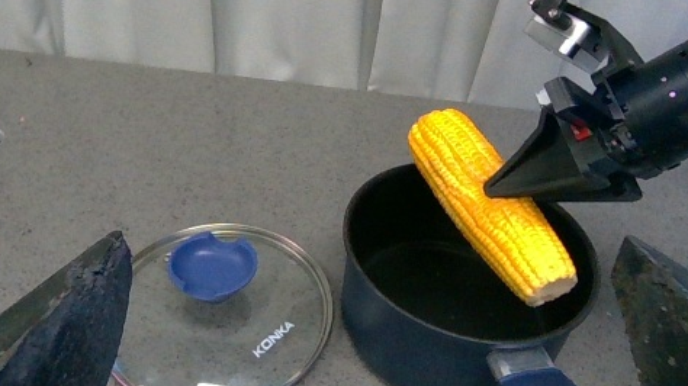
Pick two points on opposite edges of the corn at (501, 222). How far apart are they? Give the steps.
True size ≈ 14.3 cm
Opposite edges: (424, 116), (555, 296)
Size in the image = √((555 − 424)² + (296 − 116)²) = 223 px
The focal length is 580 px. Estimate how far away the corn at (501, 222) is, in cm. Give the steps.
Distance = focal length × true size ÷ size in the image = 580 × 14.3 ÷ 223 = 37.2 cm
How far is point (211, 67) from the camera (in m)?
0.742
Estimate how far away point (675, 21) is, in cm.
63.4
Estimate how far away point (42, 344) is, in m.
0.072
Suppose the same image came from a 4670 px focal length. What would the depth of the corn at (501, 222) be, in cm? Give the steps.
Distance = focal length × true size ÷ size in the image = 4670 × 14.3 ÷ 223 = 299.5 cm
